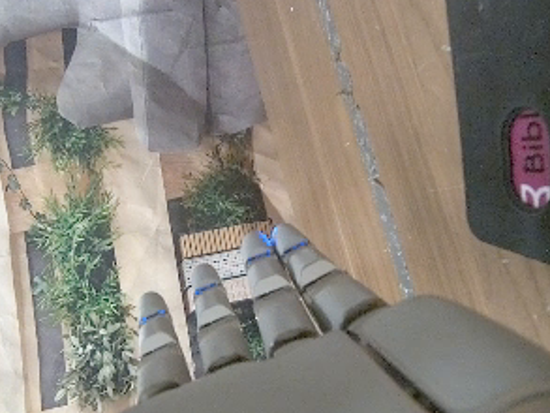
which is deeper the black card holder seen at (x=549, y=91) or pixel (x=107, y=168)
Pixel (x=107, y=168).
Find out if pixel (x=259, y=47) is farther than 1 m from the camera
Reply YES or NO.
NO.
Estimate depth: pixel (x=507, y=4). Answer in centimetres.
Roughly 14.7 cm.
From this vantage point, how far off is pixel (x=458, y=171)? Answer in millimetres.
Roughly 199 mm.
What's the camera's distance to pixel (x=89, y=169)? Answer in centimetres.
Roughly 50.0 cm.
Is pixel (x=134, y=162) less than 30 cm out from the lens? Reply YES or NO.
NO.
